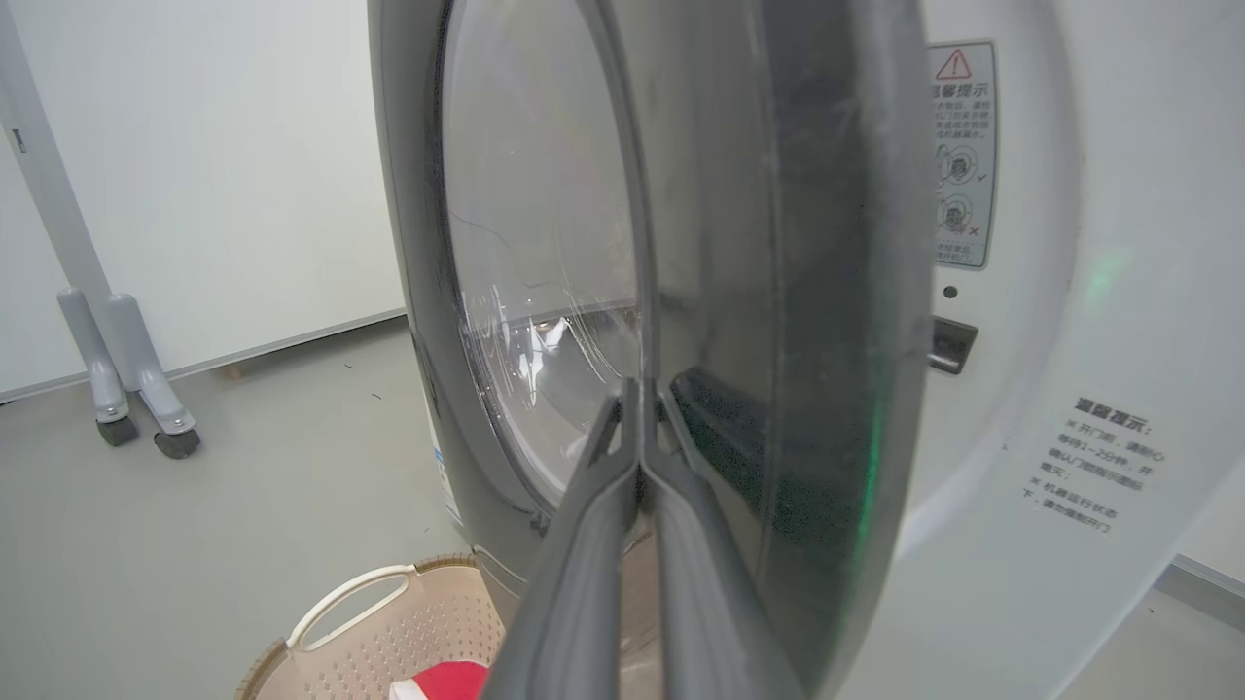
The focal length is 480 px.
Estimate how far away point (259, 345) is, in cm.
97.2
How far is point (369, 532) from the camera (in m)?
0.653
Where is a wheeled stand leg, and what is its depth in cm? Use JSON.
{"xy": [114, 424], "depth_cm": 76.9}
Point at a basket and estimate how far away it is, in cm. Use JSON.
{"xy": [434, 623], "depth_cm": 46.1}
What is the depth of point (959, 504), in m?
0.189
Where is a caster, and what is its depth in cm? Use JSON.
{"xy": [179, 443], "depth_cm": 74.9}
